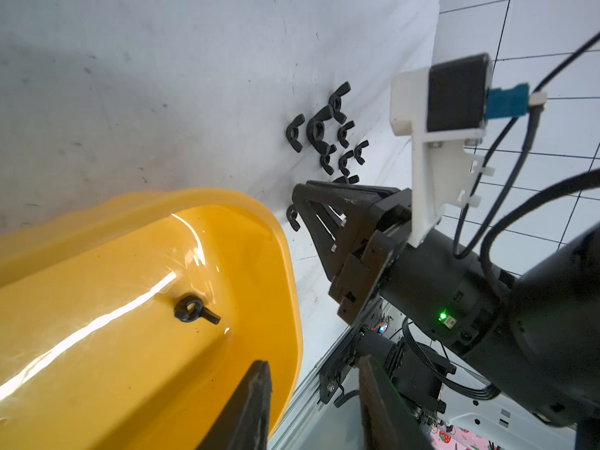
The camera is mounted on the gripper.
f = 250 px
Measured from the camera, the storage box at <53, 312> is 111 millimeters away.
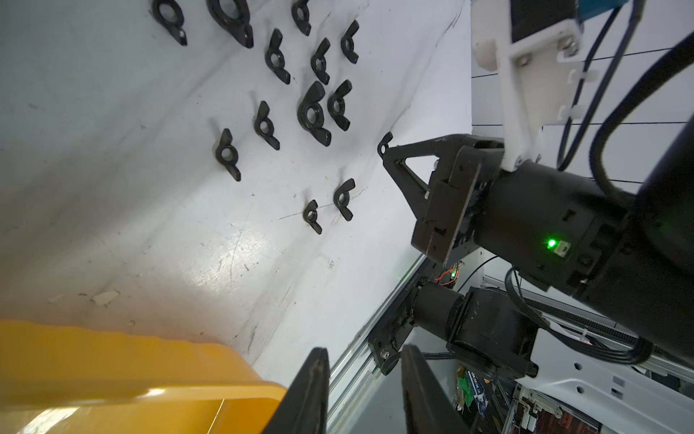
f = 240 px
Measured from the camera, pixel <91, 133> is 106 millimeters away.
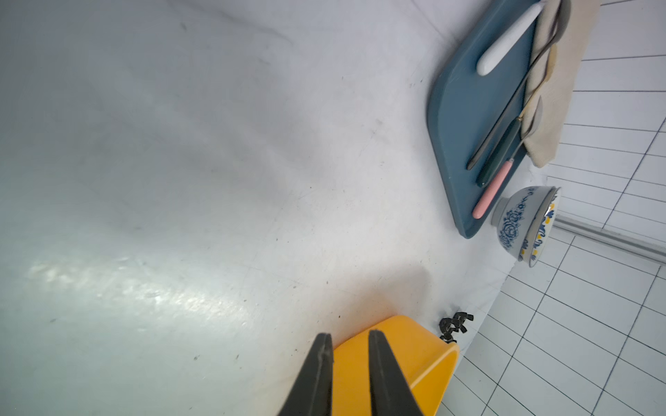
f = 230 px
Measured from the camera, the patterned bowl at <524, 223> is 325 millimeters away.
